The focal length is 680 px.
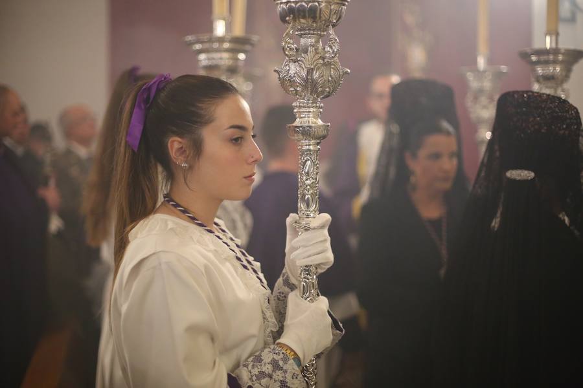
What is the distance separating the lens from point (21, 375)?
10.8 ft

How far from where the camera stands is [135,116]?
69.1 inches

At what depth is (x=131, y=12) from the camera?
5242mm

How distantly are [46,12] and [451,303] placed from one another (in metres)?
4.02

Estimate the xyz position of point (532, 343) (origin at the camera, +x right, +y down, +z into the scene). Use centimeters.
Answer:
(68, 42, 192)

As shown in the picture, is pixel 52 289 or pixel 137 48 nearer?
pixel 52 289

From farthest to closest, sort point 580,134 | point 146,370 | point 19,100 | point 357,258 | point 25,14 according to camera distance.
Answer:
point 25,14 > point 19,100 > point 357,258 > point 580,134 > point 146,370

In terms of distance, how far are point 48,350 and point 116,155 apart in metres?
2.25

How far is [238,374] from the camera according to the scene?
1.66 metres

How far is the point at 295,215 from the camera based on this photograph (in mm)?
1819

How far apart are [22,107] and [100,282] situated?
117cm

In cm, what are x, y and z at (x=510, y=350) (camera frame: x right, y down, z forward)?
(62, 45, 193)

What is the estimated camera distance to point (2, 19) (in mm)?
4801

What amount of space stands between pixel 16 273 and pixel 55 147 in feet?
4.52

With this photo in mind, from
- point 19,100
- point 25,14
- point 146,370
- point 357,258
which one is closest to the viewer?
point 146,370

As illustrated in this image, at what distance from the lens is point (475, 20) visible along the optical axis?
4.64m

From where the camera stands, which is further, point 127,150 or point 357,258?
point 357,258

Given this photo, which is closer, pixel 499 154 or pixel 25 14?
pixel 499 154

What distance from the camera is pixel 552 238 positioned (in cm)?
192

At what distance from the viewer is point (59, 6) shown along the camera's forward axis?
16.4ft

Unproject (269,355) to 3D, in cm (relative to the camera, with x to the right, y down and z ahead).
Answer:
(-5, 39, 165)

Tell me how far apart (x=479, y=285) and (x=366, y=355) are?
972 mm

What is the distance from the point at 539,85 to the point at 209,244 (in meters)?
1.12
